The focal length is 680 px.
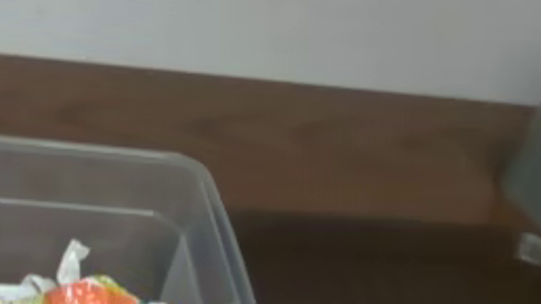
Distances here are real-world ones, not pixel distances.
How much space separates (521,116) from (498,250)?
0.293 m

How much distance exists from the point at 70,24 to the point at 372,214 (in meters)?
0.308

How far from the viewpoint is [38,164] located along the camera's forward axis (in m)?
0.313

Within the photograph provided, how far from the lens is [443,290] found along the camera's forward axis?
46.0 centimetres

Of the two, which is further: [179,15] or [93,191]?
[179,15]

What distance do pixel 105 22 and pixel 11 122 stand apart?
0.148 meters

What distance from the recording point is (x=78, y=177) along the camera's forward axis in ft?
1.055

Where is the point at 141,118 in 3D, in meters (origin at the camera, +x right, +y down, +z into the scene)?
(-0.107, -0.028, 0.553)

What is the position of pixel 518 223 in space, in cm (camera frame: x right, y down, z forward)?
(18.7, 5.3, 56.5)

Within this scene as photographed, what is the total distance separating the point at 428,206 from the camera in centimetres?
55.3

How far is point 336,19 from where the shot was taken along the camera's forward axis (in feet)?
2.190

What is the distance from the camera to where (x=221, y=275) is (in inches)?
10.94

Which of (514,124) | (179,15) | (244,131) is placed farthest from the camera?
(514,124)

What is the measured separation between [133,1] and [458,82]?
354 millimetres

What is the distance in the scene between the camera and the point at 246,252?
43.8 centimetres

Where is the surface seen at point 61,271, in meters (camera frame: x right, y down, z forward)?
(-0.094, 0.054, 0.299)

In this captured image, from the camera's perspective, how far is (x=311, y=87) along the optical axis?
0.691 metres

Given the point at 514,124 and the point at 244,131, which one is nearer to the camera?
the point at 244,131

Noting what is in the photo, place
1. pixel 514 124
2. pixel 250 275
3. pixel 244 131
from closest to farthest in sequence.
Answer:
pixel 250 275 < pixel 244 131 < pixel 514 124

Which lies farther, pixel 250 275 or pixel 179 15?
pixel 179 15

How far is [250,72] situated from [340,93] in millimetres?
95

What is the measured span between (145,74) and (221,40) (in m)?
0.079

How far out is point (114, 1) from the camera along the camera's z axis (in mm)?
593
